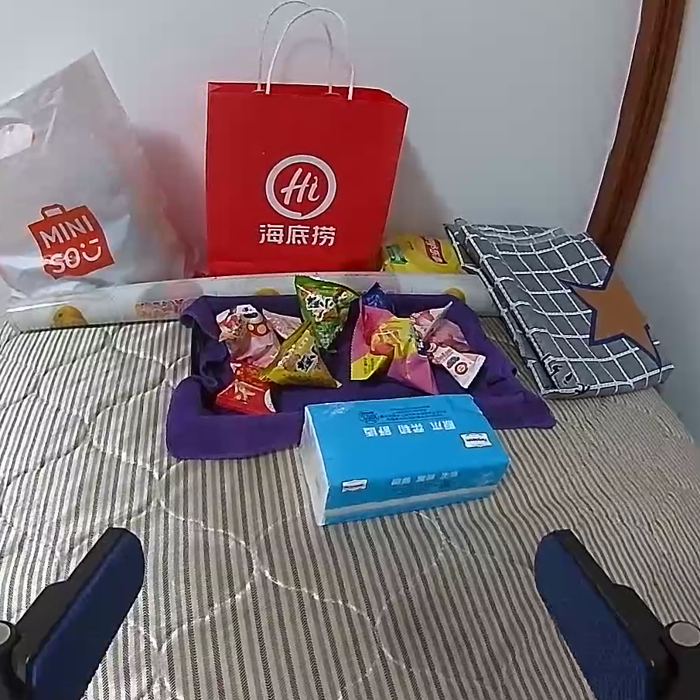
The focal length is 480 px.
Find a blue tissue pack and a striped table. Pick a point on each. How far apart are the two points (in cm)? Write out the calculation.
Blue tissue pack: at (402, 461), depth ≈ 35.3 cm
Striped table: at (271, 635), depth ≈ 29.4 cm
Difference in the image plane ≈ 14.9 cm
Depth difference = 35.3 - 29.4 = 5.9 cm
Total distance = √(difference in the image plane² + depth difference²) = √(14.9² + 5.9²) = 16.0 cm
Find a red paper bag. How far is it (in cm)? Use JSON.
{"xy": [305, 179], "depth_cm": 52.5}
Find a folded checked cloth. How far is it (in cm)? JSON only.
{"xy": [565, 310], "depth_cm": 61.4}
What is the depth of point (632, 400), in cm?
55.5
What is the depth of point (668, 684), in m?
0.054
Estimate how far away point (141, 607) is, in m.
0.292
